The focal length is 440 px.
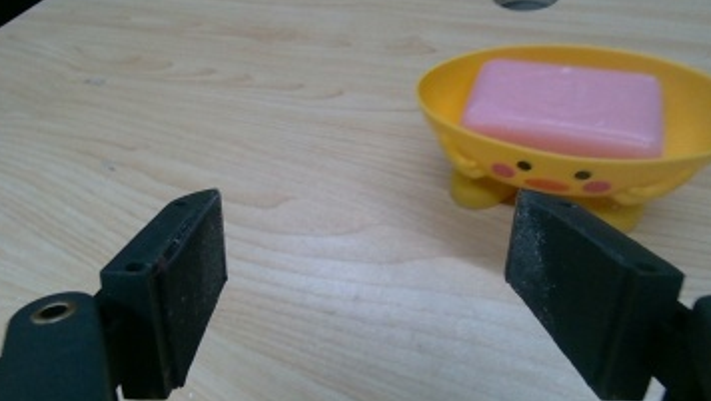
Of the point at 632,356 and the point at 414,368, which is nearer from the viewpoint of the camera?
the point at 632,356

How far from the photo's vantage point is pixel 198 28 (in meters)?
0.398

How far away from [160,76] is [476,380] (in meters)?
0.329

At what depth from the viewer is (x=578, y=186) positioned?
17.6cm

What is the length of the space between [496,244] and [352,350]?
84 millimetres

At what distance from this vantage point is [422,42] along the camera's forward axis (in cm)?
32.8

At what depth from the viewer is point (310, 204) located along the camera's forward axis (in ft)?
0.796

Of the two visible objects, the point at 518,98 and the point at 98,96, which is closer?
the point at 518,98

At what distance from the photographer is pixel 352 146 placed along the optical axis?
267 mm

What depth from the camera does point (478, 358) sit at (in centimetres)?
17.9

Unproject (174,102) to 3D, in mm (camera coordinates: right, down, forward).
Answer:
(-139, -75, 327)

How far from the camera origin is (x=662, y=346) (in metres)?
0.071

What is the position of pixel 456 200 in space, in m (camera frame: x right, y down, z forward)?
(0.052, 0.000, 0.228)

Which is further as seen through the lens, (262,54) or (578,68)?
(262,54)

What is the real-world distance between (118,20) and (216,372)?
408mm

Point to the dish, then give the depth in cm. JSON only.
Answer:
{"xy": [548, 174], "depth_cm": 17.6}

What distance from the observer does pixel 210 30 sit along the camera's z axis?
392 mm

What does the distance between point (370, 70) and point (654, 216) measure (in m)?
0.195
